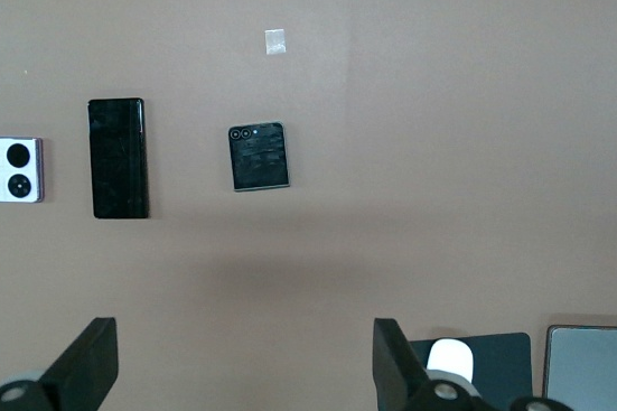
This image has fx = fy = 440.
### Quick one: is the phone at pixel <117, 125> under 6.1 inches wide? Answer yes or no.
yes

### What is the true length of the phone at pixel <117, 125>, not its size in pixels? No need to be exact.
about 6 inches

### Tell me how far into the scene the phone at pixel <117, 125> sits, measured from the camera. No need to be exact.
about 22 inches

